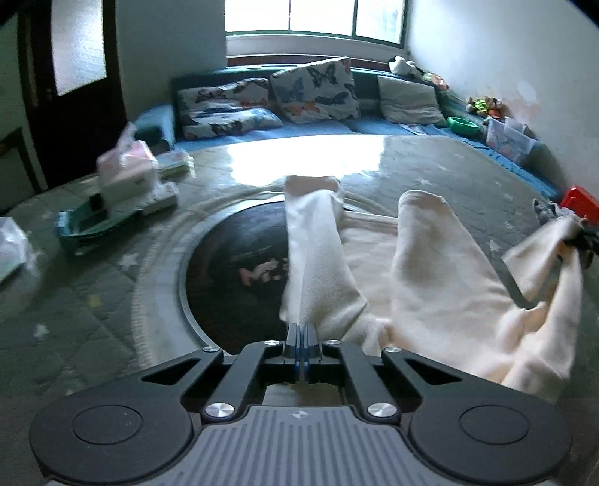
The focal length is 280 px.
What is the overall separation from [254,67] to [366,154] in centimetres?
170.5

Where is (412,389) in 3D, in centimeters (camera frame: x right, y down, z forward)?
(3.1, 3.5, 6.7)

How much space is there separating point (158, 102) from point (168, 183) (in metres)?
1.76

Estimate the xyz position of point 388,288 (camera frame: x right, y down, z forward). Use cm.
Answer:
(7.5, 2.2, 23.0)

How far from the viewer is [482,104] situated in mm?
1729

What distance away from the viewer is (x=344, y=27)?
2.11 meters

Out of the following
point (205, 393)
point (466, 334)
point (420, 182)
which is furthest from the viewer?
point (420, 182)

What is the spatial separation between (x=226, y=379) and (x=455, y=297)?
0.682 ft

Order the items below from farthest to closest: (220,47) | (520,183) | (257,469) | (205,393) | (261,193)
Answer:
(220,47), (520,183), (261,193), (205,393), (257,469)

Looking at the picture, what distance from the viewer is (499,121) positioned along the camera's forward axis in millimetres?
1495

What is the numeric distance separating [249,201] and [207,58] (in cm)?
186.1

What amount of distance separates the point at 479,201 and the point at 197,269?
434 millimetres

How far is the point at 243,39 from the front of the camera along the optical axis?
1.83m

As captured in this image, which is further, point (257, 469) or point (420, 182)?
point (420, 182)

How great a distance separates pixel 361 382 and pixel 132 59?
2203 millimetres

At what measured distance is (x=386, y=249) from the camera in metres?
0.27

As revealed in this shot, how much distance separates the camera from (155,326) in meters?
0.21

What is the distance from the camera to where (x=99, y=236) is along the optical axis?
26.8 centimetres

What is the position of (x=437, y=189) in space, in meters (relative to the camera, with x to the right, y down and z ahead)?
(0.222, -0.120, 0.401)

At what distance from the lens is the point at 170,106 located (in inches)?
56.04

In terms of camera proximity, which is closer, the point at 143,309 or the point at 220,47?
the point at 143,309

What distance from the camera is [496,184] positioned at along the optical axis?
1.476ft

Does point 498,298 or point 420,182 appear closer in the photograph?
point 498,298
